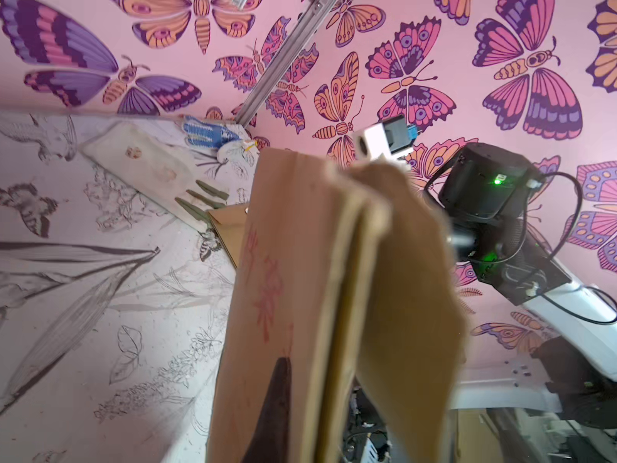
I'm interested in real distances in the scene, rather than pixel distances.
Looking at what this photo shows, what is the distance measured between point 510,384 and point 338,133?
0.635 m

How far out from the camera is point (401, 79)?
0.656 meters

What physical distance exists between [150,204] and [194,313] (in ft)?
0.679

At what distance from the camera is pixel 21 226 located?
0.319 meters

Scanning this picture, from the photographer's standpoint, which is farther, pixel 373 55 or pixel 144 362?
pixel 373 55

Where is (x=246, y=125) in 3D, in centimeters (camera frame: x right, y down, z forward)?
(-21.5, -34.0, 87.1)

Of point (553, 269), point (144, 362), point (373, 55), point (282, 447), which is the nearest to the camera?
point (282, 447)

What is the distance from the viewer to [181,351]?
1.263 feet

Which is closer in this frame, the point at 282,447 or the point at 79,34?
the point at 282,447

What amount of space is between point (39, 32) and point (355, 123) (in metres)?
0.645

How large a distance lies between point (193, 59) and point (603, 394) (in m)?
0.871

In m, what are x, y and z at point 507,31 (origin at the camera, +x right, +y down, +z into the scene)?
(0.408, -0.387, 0.553)

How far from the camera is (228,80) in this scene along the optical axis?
691 millimetres

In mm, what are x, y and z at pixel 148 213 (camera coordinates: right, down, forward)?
(-292, -31, 456)

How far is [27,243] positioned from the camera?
317 mm

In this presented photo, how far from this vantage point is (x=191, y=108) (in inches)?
26.74

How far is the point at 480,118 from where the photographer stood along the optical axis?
61.3 centimetres

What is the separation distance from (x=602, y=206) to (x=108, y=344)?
0.918 m

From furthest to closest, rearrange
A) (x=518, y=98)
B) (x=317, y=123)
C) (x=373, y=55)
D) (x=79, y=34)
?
(x=317, y=123) → (x=373, y=55) → (x=518, y=98) → (x=79, y=34)

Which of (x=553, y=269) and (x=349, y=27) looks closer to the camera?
(x=553, y=269)

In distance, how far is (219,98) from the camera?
0.727 metres

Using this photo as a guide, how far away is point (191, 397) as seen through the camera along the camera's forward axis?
0.366m

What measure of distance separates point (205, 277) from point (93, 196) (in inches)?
8.61
